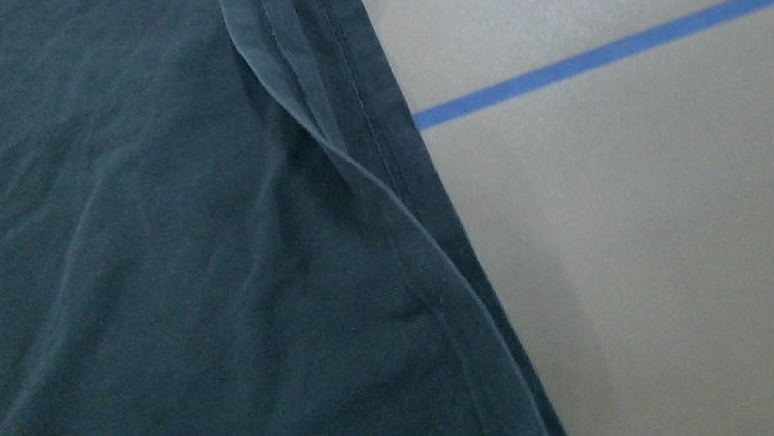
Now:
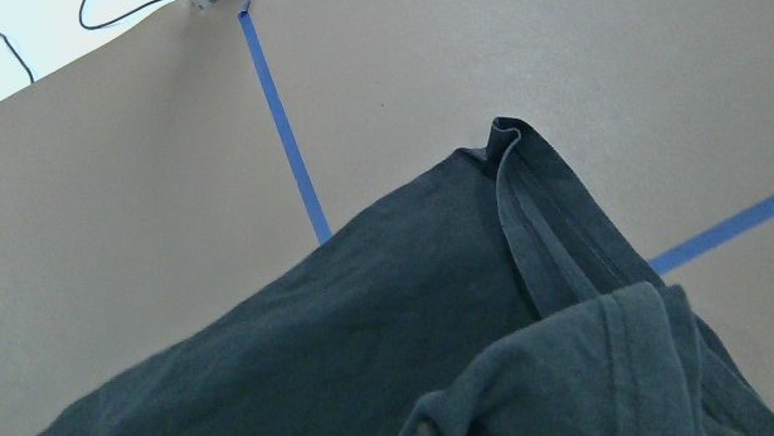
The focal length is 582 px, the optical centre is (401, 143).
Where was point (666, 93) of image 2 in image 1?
out of view
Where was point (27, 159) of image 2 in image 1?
out of view
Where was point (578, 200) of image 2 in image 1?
[367, 36]
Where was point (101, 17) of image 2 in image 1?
out of view
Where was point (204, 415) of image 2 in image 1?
out of view
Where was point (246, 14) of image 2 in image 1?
out of view
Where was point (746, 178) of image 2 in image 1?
[553, 31]
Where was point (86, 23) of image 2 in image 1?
out of view
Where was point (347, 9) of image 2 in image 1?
out of view
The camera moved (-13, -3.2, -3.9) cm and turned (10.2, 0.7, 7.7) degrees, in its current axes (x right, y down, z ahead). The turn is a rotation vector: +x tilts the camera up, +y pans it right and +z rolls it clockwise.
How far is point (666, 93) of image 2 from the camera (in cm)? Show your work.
Same point in image 1: out of view, so can't triangulate
Estimated depth ≈ 36.7 cm
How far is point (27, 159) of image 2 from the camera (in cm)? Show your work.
Same point in image 1: out of view, so can't triangulate
Estimated depth ≈ 49.7 cm
